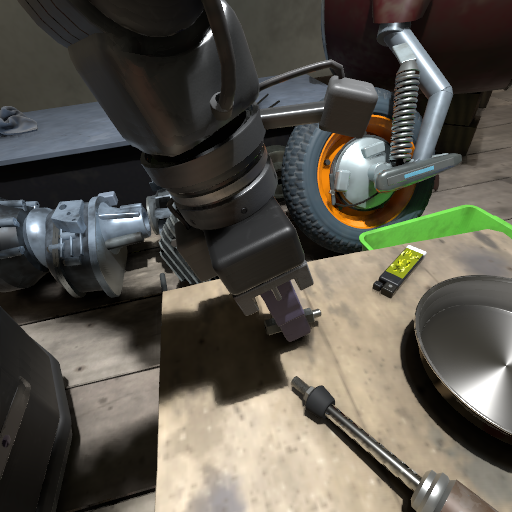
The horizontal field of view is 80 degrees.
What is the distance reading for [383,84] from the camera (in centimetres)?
90.7

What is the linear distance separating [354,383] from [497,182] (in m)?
0.986

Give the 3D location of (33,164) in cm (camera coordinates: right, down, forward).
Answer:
(-56.9, -23.4, 78.0)

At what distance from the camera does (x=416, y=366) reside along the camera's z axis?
0.267m

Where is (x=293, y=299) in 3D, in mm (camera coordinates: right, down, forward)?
(29, 34, 239)

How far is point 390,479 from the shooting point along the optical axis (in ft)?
0.685

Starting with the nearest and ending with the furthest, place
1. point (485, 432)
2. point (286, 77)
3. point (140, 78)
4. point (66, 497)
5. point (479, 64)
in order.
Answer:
point (140, 78)
point (286, 77)
point (485, 432)
point (66, 497)
point (479, 64)

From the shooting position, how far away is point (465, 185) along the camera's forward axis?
92.9 centimetres

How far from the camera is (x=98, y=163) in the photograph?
812mm

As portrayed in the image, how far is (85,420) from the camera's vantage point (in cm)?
49.4

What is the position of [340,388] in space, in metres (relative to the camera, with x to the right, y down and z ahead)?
(0.072, 0.112, 0.259)

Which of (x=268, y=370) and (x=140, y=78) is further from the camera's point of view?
(x=268, y=370)

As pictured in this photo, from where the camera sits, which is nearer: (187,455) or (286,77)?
(286,77)

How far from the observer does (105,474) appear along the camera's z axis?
0.435m

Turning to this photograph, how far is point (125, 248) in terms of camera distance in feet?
2.644

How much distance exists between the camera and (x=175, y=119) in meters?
0.124

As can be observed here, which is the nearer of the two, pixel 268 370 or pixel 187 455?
pixel 187 455

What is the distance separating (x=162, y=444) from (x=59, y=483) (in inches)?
11.13

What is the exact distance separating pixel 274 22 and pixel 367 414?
6.036 feet

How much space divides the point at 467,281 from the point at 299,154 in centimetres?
41.0

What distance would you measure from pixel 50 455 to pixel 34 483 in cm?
3.8

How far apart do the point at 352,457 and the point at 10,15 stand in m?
1.978

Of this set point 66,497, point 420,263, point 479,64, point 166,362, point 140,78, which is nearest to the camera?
point 140,78
